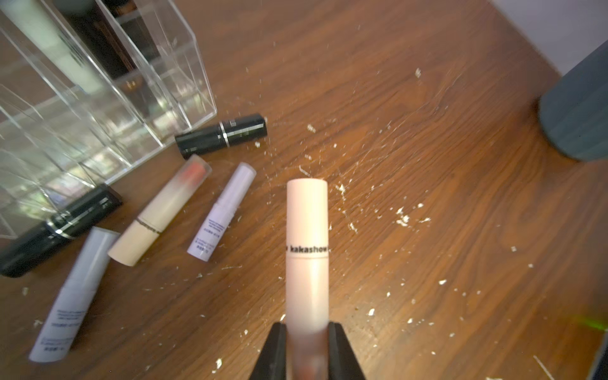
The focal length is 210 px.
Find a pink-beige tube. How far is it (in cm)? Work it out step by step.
Pixel: (307, 255)
Edge pixels: (286, 279), (328, 279)
Size in pixels = 328 - 286 = 42 px
True size ≈ 1.7 cm
Distance = focal length · true size / size in pixels = 210 · 1.7 / 42 = 8.5 cm
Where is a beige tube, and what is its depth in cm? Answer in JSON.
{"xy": [161, 210], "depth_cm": 16.2}
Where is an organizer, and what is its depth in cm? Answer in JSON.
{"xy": [85, 124], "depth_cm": 13.8}
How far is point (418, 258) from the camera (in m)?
0.210
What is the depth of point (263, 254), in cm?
18.3
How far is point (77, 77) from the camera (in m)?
0.163
